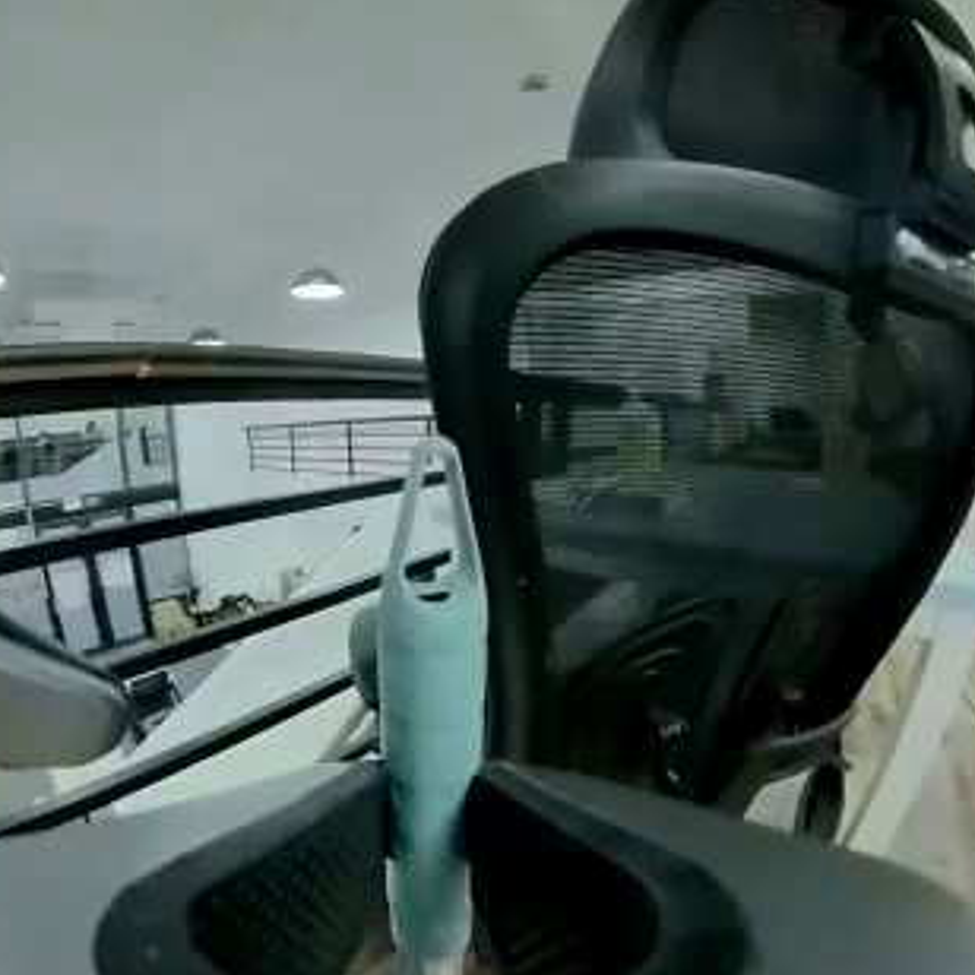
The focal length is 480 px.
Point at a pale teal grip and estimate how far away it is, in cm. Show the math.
Location: (432, 625)
Edge pixels: (381, 698), (485, 698)
Apparent size = 485 − 381 = 104 px
Physical size ≈ 2.3 cm
Depth = focal length × physical size / apparent size = 480 × 2.3 / 104 = 10.6 cm
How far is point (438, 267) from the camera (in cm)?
19.7
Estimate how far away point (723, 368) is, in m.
0.224
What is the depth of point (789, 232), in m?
0.171
